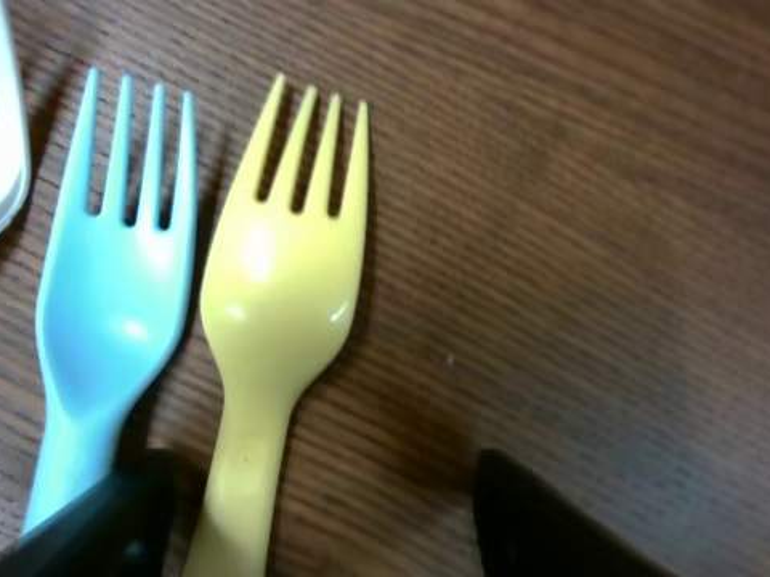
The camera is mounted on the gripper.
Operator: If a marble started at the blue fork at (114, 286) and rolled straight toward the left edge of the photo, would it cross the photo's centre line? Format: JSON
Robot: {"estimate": "no"}
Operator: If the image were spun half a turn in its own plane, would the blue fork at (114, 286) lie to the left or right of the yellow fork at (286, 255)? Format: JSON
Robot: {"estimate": "right"}
